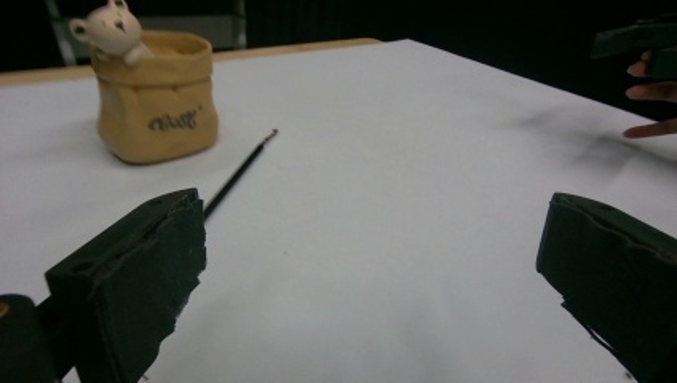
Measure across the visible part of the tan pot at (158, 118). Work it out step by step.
Real size ≈ 10.1 cm
Edges: (149, 30), (161, 159)
Apparent size = √((161 - 149)² + (159 - 30)²) = 130 px
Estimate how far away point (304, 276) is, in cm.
19.0
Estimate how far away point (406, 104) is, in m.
0.425
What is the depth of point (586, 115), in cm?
48.5
